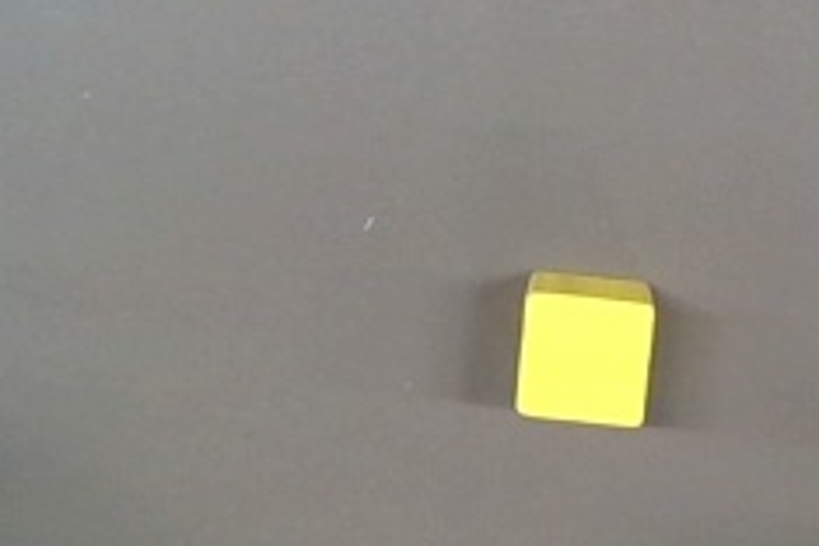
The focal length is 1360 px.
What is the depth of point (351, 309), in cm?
57.5
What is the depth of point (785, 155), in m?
0.554
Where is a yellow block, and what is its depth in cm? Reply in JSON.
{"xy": [586, 334], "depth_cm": 52.0}
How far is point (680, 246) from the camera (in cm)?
56.2
